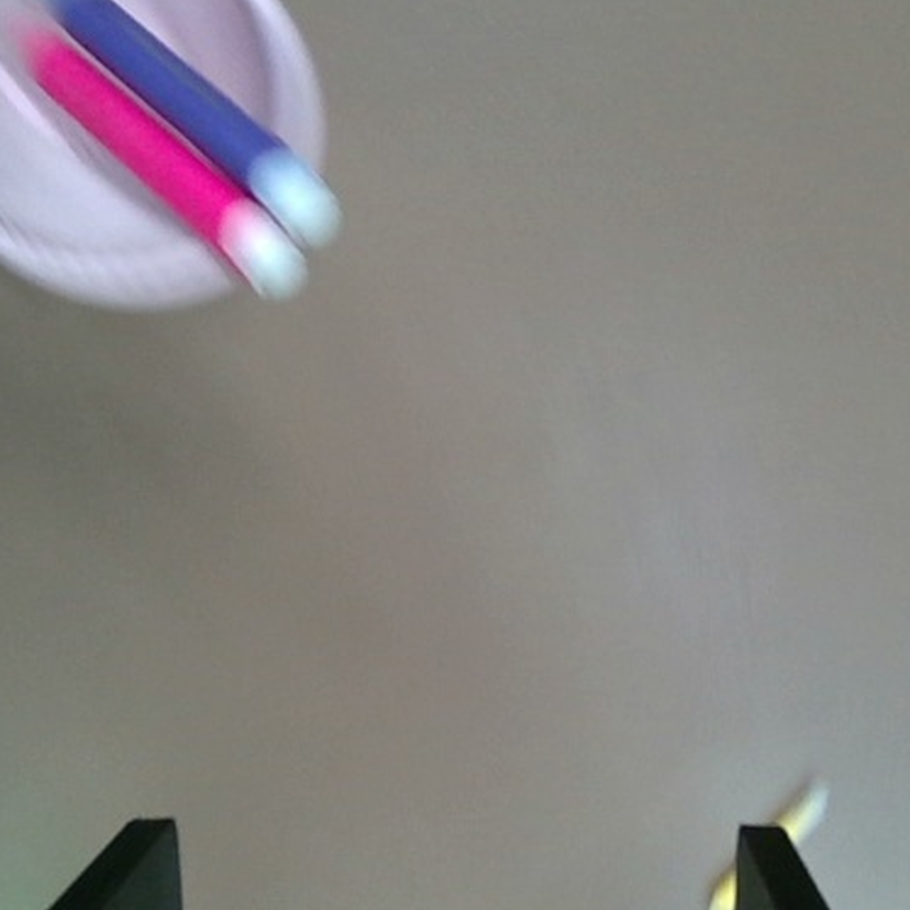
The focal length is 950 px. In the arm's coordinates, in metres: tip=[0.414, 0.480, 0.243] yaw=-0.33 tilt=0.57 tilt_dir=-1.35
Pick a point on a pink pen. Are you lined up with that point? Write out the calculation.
Pink pen: at (208, 201)
Where the gripper would land: (282, 314)
Offset right in the image ≈ -0.021 m
Offset up in the image ≈ 0.079 m
Image right, in the arm's axes = (cos(yaw), sin(yaw)) = (cos(-0.33), sin(-0.33)) = (0.946, -0.324)
Image up, in the arm's axes = (-sin(yaw), cos(yaw)) = (0.324, 0.946)
Move = offset right × image right + offset up × image up = -0.021 × (0.946, -0.324) + 0.079 × (0.324, 0.946) = (0.006, 0.082) m
New position = tip + move = (0.414, 0.480) + (0.006, 0.082) = (0.420, 0.562) m
Length of the move = √(0.006² + 0.082²) = 0.082 m
Lined up (within 0.02 m)? 0.082 ≥ 0.02, so no
